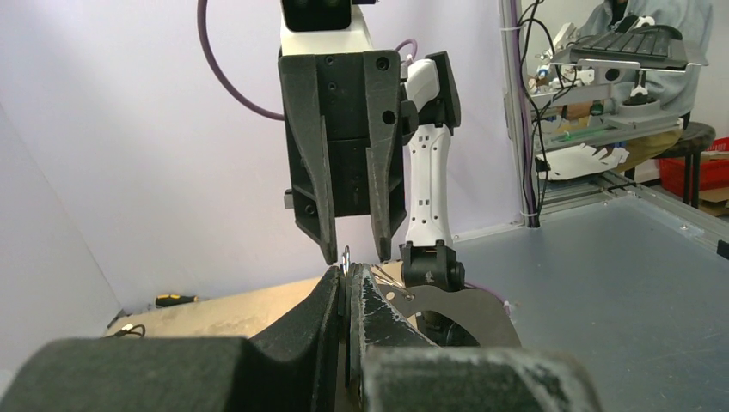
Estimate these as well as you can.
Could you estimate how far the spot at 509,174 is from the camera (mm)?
825
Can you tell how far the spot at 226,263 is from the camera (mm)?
905
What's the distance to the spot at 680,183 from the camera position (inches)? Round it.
65
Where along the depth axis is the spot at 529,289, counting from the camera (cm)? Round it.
64
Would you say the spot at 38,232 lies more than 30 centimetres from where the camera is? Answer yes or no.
Yes
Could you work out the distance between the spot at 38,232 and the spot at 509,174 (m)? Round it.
1.02
